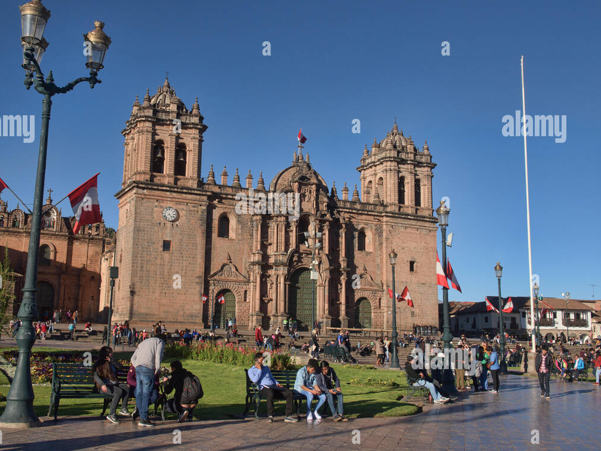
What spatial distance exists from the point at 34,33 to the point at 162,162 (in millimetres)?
30528

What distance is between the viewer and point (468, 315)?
7291cm

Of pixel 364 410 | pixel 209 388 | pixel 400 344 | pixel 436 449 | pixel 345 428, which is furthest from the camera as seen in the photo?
pixel 400 344

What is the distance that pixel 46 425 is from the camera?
8.65 m

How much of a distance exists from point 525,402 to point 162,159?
29983 millimetres

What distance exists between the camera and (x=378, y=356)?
29.4m

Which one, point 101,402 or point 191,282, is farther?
point 191,282

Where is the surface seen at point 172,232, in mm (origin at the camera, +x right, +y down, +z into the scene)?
(-8442, 470, 38205)

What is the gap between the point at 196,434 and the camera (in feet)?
28.2

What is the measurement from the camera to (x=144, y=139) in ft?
127

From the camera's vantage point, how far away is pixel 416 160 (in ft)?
160

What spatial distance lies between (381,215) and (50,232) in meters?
28.1

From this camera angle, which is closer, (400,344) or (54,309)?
(400,344)

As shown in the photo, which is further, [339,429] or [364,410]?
[364,410]

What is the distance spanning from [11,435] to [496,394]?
13.8m

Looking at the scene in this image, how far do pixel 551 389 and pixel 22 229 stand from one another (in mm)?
42906

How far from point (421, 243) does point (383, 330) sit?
826 cm

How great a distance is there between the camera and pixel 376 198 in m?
47.4

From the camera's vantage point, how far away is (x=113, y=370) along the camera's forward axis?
10023 mm

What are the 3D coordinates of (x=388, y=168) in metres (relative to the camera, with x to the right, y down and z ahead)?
(7.06, -4.59, 47.62)

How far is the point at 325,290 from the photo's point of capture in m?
42.1

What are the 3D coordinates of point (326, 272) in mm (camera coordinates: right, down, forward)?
(1833, 3357, 42450)

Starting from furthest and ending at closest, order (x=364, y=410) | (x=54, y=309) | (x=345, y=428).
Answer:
(x=54, y=309) → (x=364, y=410) → (x=345, y=428)
